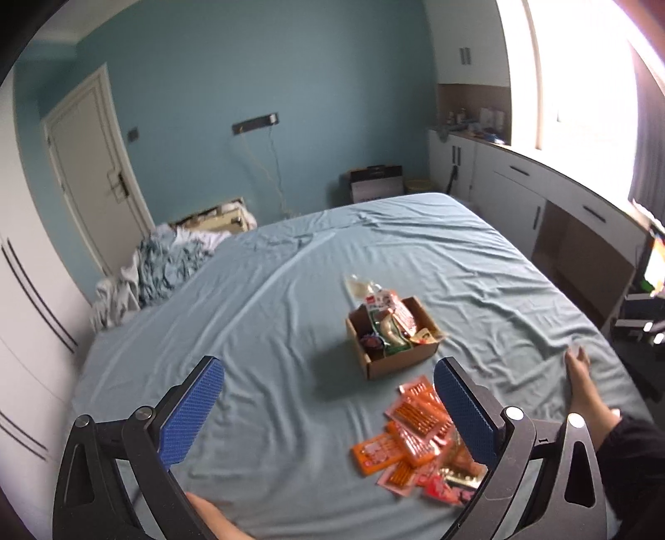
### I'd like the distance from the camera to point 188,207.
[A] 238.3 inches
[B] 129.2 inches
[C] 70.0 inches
[C]

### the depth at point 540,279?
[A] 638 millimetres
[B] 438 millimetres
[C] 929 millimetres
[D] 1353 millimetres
[A]

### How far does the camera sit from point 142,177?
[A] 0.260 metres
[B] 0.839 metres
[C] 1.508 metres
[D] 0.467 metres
[C]

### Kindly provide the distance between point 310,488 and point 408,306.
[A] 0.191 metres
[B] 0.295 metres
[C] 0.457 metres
[C]

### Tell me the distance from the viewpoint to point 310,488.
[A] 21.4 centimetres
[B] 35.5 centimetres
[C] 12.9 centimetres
[B]

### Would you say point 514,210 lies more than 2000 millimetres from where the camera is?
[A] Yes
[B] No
[B]

